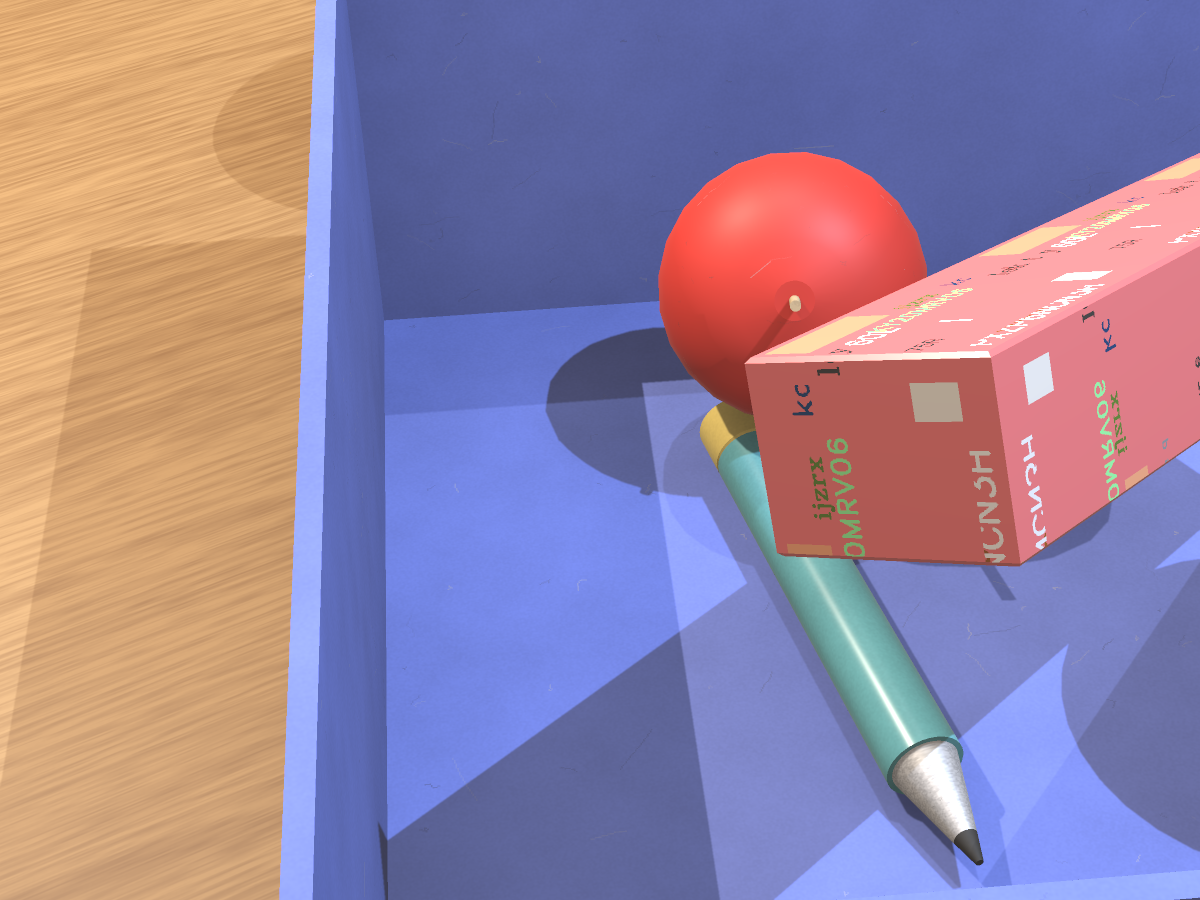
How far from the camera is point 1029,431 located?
31.9 centimetres

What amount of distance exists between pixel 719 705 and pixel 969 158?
0.577ft

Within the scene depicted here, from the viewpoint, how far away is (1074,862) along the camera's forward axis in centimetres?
43.8

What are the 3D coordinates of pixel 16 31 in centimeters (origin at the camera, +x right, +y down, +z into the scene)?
(-19.6, -14.1, 71.8)

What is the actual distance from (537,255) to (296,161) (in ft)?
0.382

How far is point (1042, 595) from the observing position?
0.497 meters

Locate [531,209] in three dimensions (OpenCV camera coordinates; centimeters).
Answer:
(-1.8, -6.3, 56.3)

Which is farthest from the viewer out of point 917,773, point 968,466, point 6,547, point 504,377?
point 504,377

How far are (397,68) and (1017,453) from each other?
0.261m

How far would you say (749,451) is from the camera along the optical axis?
0.512 m

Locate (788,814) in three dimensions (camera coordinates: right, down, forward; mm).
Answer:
(40, 77, 450)

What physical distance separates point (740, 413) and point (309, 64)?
24.6 centimetres

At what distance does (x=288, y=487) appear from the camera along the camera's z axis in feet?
1.772

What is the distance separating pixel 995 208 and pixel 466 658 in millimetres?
198

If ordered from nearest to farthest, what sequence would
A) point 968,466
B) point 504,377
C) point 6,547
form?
point 968,466 → point 6,547 → point 504,377

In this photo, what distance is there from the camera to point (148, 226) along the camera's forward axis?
24.76 inches

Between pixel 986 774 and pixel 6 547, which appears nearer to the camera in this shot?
pixel 986 774

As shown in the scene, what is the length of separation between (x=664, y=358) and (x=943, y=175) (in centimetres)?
8.8

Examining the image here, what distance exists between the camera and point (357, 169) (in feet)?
1.682

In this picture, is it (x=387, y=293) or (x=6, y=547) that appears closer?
(x=6, y=547)

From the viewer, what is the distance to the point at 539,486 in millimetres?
530

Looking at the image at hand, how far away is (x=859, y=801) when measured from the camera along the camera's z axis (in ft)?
1.483

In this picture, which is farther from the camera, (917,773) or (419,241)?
(419,241)
